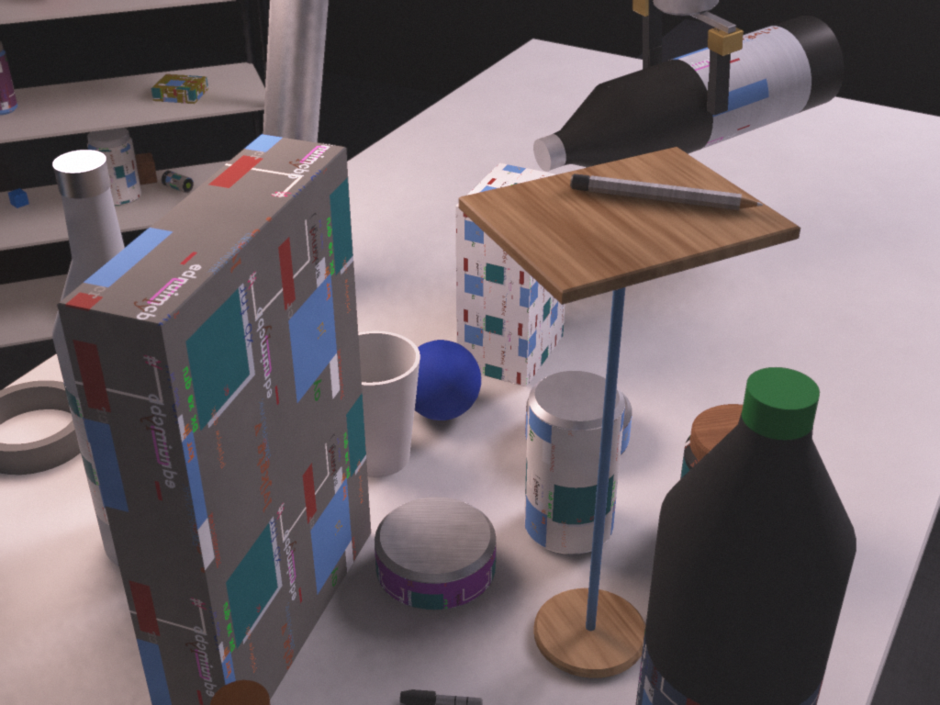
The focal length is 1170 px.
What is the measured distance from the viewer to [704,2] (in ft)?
3.305

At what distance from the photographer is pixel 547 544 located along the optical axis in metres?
0.840

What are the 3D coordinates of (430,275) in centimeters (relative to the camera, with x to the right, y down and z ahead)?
(-3.9, -7.7, 116.7)

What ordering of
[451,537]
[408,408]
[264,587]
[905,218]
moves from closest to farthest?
[264,587] < [451,537] < [408,408] < [905,218]

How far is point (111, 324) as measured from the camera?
539 mm

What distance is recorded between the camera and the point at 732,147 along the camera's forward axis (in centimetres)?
141.8

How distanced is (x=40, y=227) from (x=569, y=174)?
6.202ft

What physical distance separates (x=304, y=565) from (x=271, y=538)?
0.064 meters

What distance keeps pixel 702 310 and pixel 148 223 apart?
4.865 feet

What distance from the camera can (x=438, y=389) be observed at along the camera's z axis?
0.931 m

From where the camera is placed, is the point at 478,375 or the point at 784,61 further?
the point at 784,61

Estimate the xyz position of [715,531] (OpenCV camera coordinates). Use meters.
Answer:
(0.106, 0.077, 0.502)

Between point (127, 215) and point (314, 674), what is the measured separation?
1751 millimetres

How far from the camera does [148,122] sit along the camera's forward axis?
2.185m

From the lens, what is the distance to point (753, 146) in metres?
1.420

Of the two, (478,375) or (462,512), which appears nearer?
(462,512)

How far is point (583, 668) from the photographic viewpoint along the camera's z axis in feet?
2.454
